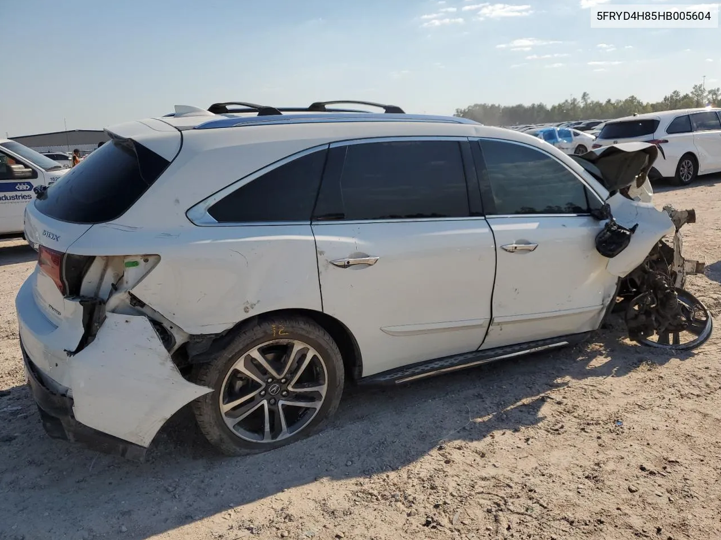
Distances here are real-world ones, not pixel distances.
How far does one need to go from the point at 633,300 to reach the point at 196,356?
347cm

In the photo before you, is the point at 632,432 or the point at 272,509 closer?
the point at 272,509

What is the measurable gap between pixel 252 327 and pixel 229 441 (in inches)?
25.9

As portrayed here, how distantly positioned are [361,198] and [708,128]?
1312 cm

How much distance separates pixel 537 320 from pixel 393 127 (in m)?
1.63

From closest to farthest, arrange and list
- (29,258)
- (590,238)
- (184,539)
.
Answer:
(184,539)
(590,238)
(29,258)

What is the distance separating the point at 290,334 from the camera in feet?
10.0

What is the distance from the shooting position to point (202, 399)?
292 cm

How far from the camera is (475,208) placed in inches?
141

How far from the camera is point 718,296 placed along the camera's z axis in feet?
18.0

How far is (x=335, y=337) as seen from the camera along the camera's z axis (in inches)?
134

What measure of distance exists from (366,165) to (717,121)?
13.4 metres

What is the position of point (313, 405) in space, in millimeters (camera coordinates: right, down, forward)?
(-273, 785, 3277)

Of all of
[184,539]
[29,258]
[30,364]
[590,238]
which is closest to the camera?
[184,539]

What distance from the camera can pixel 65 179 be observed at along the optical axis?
10.9 feet

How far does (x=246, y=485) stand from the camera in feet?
9.55

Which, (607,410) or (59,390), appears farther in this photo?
(607,410)

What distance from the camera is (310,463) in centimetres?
309

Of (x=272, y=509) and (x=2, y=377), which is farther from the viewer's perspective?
(x=2, y=377)

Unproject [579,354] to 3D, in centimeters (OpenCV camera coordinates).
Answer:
(171, 66, 440)

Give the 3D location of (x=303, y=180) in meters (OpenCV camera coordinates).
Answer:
(-0.32, -0.50, 3.13)

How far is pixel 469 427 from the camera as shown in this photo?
3.41m

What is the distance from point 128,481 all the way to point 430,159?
2.51 m
